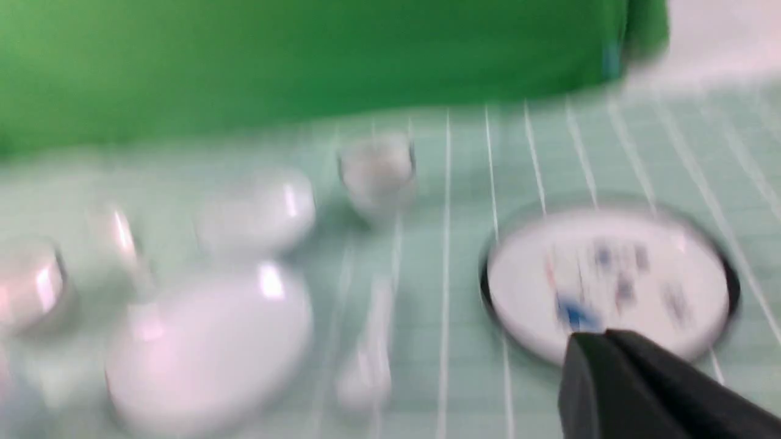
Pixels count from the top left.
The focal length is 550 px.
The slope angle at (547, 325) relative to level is 23 degrees.
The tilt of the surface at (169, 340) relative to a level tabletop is 8 degrees.
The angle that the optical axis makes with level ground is 43 degrees.
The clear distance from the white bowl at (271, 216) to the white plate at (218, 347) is 2.3 centimeters.
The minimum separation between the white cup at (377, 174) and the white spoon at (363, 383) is 8.0 centimeters.
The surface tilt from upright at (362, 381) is 88 degrees.
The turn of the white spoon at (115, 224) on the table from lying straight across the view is 52 degrees.
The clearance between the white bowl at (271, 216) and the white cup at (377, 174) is 3.2 centimeters.
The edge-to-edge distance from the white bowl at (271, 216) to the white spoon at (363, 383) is 10.2 centimeters.
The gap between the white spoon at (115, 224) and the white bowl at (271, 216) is 5.2 centimeters.
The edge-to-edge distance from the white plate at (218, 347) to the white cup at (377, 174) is 9.6 centimeters.
